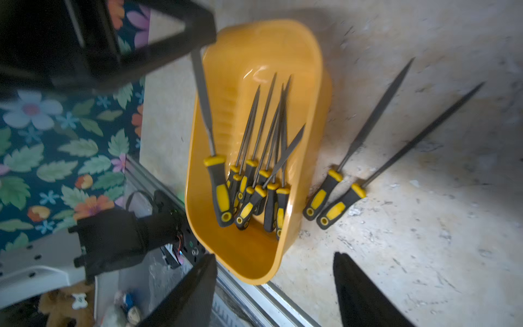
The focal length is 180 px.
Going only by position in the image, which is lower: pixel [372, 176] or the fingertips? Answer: The fingertips
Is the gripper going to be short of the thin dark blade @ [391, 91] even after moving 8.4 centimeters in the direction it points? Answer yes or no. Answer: Yes
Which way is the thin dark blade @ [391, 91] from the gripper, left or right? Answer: Right
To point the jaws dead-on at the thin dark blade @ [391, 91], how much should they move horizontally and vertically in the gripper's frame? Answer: Right by 10.8 centimeters, up by 6.6 centimeters
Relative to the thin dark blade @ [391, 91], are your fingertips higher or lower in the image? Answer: Lower
